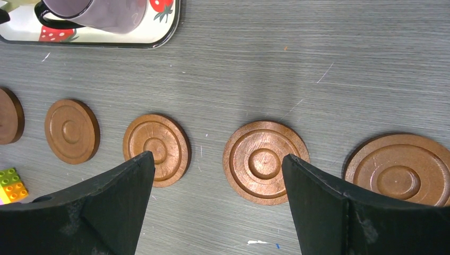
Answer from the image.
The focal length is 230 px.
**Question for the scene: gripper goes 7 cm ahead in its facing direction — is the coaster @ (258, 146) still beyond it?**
Yep.

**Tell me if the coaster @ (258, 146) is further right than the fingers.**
Yep.

